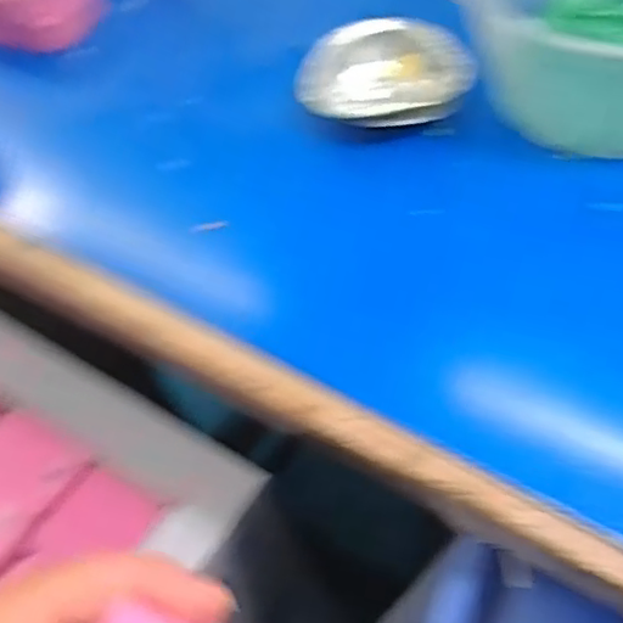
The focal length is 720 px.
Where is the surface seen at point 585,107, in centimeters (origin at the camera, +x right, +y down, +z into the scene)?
(13.0, -9.6, 33.0)

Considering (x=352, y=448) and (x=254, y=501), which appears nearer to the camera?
(x=352, y=448)

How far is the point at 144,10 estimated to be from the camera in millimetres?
449

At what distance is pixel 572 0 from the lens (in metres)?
0.361

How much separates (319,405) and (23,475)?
27.9cm

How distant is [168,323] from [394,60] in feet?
0.565

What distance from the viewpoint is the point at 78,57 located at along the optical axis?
434mm

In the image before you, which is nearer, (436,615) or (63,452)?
(436,615)

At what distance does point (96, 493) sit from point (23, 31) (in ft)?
0.897

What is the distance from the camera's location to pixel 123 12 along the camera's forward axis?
1.470 feet

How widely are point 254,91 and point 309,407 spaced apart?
0.197m

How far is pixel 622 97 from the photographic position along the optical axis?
1.055 ft

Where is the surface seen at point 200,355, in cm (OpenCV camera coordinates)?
(-4.4, 1.8, 30.4)

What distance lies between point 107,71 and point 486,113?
217 mm

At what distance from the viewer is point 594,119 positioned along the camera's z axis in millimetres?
330

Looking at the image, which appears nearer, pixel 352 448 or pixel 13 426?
pixel 352 448

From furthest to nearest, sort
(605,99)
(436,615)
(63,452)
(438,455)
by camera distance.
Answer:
1. (63,452)
2. (605,99)
3. (436,615)
4. (438,455)

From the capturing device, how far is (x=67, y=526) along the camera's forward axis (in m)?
0.452

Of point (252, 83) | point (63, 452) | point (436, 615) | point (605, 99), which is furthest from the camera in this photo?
point (63, 452)

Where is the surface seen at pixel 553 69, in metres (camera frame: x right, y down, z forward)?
(0.115, -0.114, 0.332)

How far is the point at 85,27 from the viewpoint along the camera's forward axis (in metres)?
0.440

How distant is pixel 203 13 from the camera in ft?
1.457

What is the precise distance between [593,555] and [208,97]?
0.303 meters
